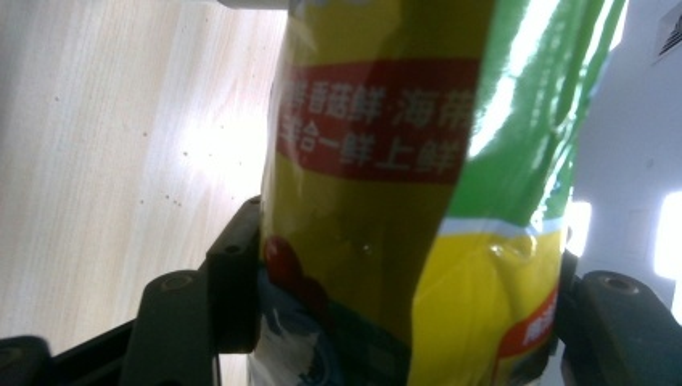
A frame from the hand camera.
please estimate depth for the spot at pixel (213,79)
Approximately 0.240 metres
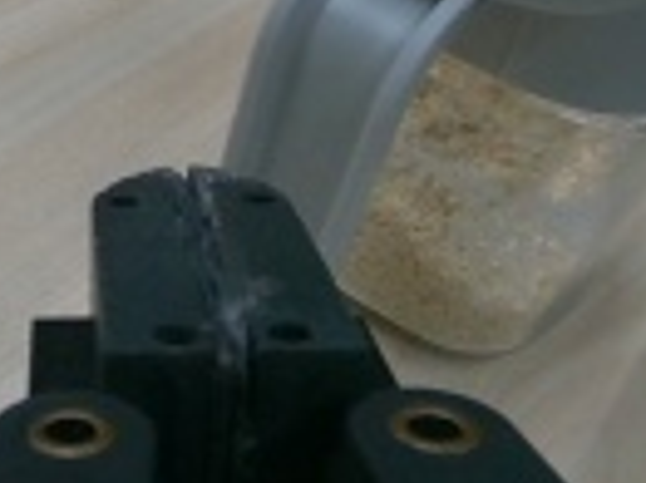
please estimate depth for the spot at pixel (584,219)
Approximately 0.193 metres
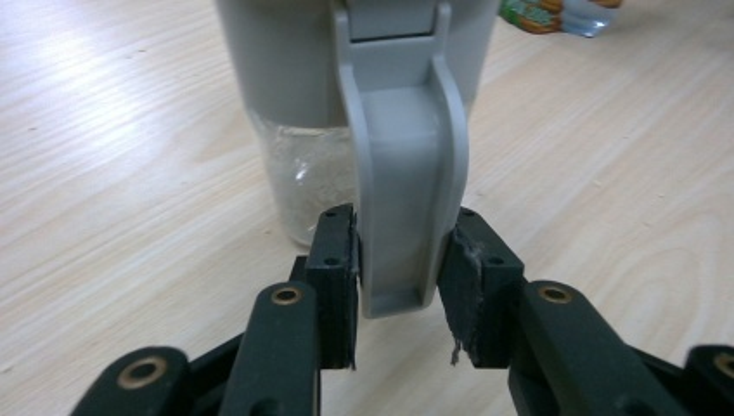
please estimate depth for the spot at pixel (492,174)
Approximately 0.181 metres
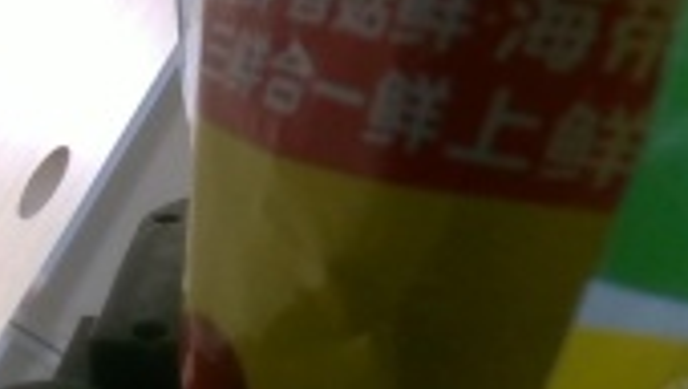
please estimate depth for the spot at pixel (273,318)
Approximately 0.063 metres
